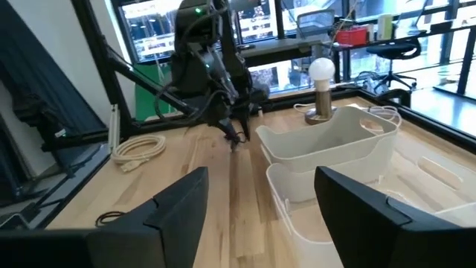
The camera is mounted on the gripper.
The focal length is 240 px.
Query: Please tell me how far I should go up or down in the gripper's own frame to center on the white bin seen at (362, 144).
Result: 75 millimeters down
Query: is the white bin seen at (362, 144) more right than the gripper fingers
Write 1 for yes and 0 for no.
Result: 1
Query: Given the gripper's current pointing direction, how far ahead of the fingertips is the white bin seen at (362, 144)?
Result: 215 millimeters
